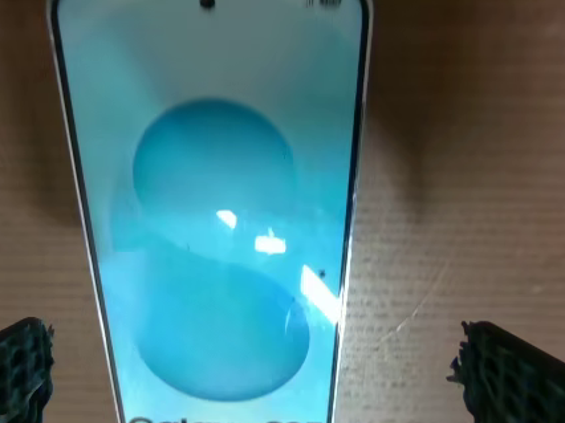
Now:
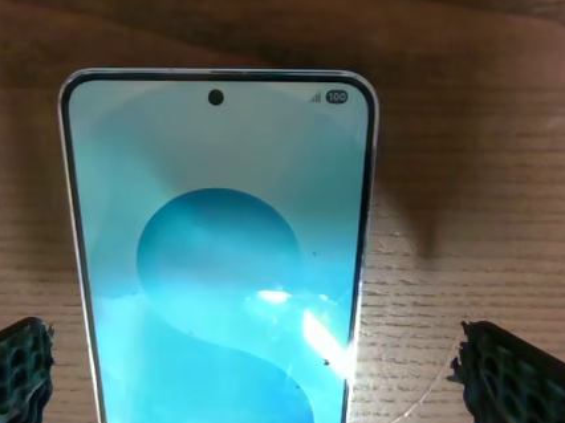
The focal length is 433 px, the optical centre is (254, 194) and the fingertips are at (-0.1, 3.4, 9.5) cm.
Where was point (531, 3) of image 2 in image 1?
out of view
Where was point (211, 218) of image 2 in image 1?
[205, 132]
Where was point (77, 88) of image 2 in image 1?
out of view
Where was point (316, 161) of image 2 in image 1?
[310, 69]
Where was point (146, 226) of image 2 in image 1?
[141, 139]
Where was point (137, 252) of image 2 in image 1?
[133, 168]
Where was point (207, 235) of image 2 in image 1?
[201, 151]
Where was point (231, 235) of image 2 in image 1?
[226, 150]
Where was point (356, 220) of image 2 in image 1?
[349, 133]
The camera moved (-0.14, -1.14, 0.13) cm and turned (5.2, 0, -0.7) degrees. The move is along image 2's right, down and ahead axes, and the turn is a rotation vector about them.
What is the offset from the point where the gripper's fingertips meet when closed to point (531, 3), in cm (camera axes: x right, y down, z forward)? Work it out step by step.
In image 1: out of view, so can't triangulate
Depth ≈ 9.4 cm
Right of the camera = (x − centre x) × depth / focal length = (531 − 254) × 9.4 / 433 = 6.0 cm
Down from the camera = (y − centre y) × depth / focal length = (3 − 194) × 9.4 / 433 = -4.1 cm
From the fingertips = (right, down, depth) − fingertips = (6.0, -4.1, 9.4) − (-0.1, 3.4, 9.5) = (6.1, -7.5, -0.1) cm
Between the fingers? no
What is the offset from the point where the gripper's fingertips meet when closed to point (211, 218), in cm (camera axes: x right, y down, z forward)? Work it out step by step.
In image 1: (205, 132)
Lens distortion: small
Corrected for the turn = (205, 132) rotated by (-5.2, 0, 0.7) degrees = (206, 171)
Parallax in y = 171 − 218 = -47 px
Pixels from centre = 171 − 194 = -23 px
Depth = (focal length × move down − pixels from centre × move ahead) / parallax = (433 × (-1.14) − (-23) × 0.13) / (-47) = (-493.62 − (-2.99)) / (-47) = -490.63 / (-47) = 10.4 cm
Right of the camera = (x − centre x) × depth / focal length = (211 − 254) × 10.4 / 433 = -1.0 cm
Down from the camera = (y − centre y) × depth / focal length = (218 − 194) × 10.4 / 433 = 0.6 cm
From the fingertips = (right, down, depth) − fingertips = (-1.0, 0.6, 10.4) − (-0.1, 3.4, 9.5) = (-0.9, -2.8, 0.9) cm
Between the fingers? no
